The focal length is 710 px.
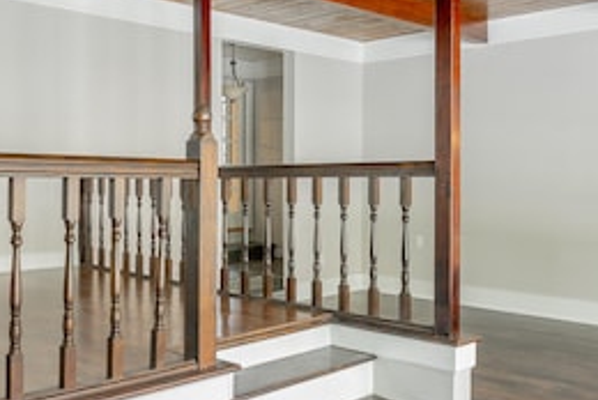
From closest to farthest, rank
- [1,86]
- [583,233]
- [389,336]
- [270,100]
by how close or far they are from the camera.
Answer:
[389,336], [1,86], [583,233], [270,100]

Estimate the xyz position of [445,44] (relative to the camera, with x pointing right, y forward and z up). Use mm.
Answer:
(651, 3358, 712)

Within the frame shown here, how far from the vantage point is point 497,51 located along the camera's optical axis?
6.65m

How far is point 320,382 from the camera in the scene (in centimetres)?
330

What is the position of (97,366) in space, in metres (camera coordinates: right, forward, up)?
(-0.79, 2.69, -0.65)

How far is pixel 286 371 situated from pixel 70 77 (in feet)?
10.5

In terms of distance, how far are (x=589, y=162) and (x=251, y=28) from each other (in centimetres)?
309

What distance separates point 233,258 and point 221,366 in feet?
17.6

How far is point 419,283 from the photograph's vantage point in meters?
7.08

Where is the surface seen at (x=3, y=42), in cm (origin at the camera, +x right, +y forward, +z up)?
(-219, 500, 116)

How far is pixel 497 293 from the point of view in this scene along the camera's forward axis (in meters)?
6.65

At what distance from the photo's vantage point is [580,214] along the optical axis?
620 centimetres

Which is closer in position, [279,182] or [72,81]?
[72,81]

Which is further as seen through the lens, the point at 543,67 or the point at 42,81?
the point at 543,67

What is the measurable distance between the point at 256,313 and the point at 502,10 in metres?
3.79

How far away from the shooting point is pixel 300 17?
6457 mm

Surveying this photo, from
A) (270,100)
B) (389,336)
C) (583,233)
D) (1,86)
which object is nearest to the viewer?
(389,336)

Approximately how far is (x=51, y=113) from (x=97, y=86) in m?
0.47

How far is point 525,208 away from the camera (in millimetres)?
6501

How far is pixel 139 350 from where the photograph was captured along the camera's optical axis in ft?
9.70

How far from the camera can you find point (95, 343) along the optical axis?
3.07 metres

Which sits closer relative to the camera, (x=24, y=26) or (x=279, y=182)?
(x=24, y=26)

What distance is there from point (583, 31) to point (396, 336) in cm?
382
